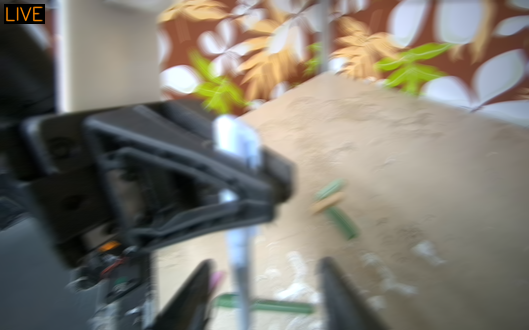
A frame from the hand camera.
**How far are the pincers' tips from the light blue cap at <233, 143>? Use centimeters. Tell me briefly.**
Measured at the fingertips, my distance to the light blue cap at <233, 143> is 6.3 cm.

